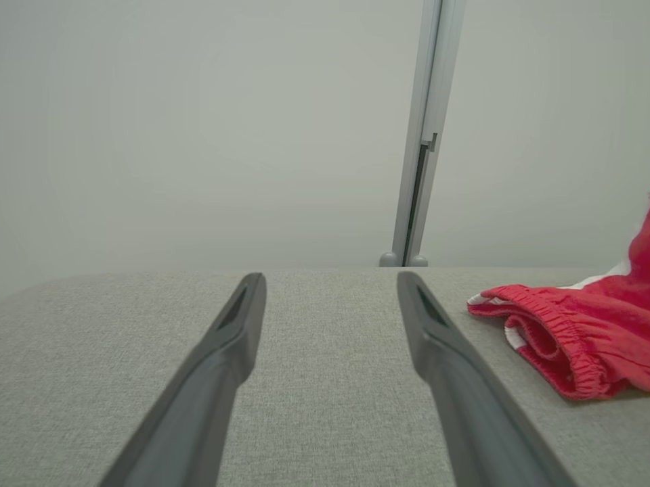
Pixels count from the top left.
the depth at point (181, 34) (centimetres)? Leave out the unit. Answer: 57.8
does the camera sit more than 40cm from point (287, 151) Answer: Yes.
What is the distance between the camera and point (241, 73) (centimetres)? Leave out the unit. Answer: 60.6
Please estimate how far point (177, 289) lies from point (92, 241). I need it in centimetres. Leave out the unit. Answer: 48.5
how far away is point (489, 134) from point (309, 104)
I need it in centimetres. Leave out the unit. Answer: 35.8
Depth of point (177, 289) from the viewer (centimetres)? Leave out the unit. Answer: 38.1
